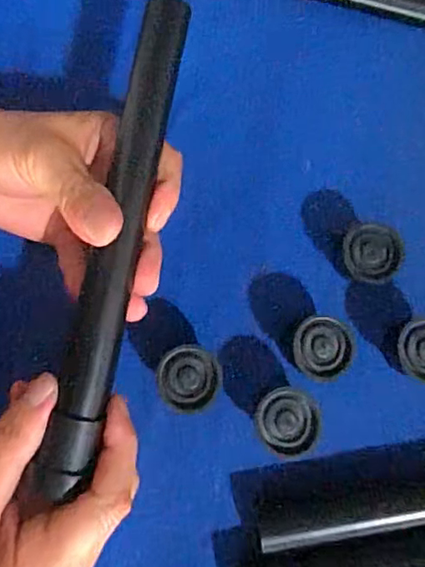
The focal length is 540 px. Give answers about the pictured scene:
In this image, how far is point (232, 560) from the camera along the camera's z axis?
330 mm

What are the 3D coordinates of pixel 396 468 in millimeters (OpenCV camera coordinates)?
(103, 99, 338)

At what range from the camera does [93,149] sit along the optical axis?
0.943 feet

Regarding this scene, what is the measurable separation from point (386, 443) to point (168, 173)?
20.4cm

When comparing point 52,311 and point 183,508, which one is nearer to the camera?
point 183,508

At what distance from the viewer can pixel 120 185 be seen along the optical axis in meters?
0.285

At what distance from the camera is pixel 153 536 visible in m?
0.336

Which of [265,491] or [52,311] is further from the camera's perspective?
[52,311]

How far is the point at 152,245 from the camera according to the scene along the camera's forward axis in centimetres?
27.6

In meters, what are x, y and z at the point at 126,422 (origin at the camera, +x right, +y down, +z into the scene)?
(-0.041, 0.060, 0.265)

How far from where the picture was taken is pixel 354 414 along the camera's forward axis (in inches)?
13.63

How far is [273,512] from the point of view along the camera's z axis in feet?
1.090

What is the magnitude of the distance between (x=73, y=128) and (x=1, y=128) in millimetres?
38

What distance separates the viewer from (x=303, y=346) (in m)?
0.308

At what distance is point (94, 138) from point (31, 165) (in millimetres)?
42

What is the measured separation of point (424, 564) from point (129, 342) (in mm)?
196

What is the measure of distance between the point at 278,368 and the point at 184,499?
0.299 ft

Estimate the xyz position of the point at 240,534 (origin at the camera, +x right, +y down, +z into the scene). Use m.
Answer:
(0.014, 0.133, 0.332)

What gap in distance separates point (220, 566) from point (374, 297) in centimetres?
17.6

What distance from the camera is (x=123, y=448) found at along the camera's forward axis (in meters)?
0.257
